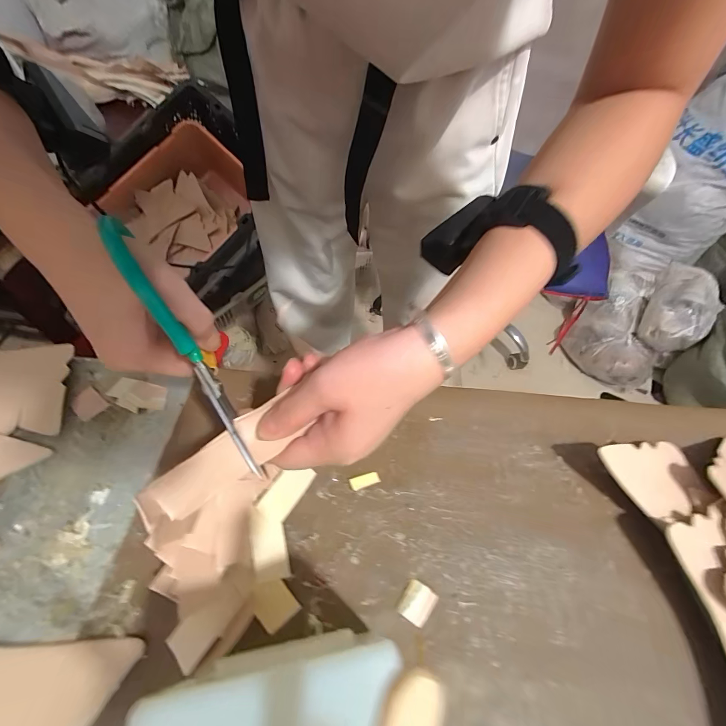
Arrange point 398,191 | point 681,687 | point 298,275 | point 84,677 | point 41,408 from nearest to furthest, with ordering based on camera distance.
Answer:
point 84,677 → point 681,687 → point 41,408 → point 398,191 → point 298,275

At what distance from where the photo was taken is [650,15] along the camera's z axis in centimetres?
19.3

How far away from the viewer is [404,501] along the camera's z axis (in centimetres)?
26.9

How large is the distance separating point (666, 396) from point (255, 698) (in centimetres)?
152.3

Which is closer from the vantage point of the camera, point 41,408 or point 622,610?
point 622,610

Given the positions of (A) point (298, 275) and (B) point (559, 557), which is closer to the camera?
(B) point (559, 557)

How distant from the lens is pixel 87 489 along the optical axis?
10.34 inches

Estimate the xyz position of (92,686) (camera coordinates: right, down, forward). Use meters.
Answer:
(-0.155, 0.185, 0.193)

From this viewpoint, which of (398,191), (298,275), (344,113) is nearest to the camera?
(344,113)

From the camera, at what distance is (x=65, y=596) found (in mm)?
223

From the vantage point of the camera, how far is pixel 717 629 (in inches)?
8.57

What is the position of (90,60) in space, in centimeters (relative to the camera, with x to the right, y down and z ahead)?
(-98.7, -109.5, 121.7)

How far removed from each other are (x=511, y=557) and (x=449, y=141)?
1.485 feet

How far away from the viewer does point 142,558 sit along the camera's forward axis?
0.235 metres

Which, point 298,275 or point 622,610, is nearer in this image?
point 622,610

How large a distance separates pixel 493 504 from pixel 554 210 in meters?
0.219

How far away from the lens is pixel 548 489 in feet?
0.925

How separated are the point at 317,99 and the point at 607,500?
0.489 meters

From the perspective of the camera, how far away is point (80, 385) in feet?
1.006

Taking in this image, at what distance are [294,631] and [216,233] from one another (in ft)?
3.011

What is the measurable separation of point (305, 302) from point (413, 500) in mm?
521

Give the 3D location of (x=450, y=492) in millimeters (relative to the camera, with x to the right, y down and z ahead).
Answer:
(71, 106, 275)

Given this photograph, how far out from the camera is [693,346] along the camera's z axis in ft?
3.719
